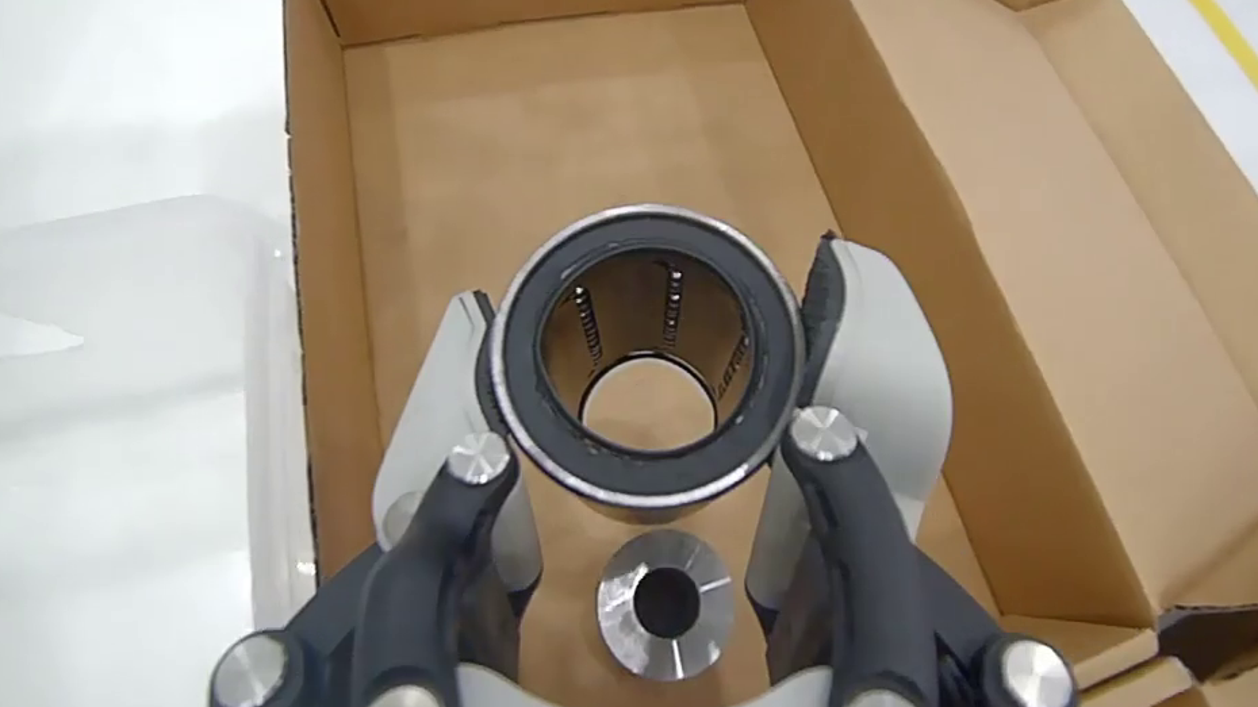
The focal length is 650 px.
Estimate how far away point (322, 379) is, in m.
0.18
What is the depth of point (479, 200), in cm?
26.8
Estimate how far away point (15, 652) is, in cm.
19.0
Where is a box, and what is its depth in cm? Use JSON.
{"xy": [533, 146], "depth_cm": 28.2}
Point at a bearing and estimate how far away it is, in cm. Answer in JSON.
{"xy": [641, 473], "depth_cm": 10.0}
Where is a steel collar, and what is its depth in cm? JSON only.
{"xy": [664, 607], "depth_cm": 17.2}
